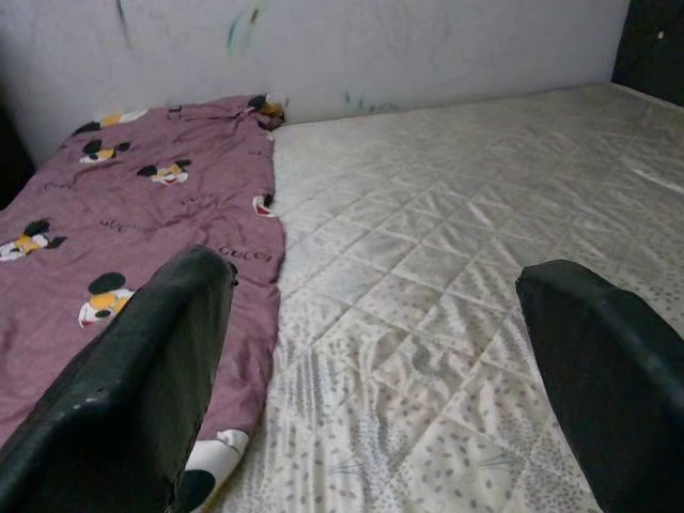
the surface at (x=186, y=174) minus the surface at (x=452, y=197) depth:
15.3 centimeters
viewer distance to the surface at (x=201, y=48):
121.4 centimeters
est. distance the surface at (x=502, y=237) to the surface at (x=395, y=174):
32.0 centimeters
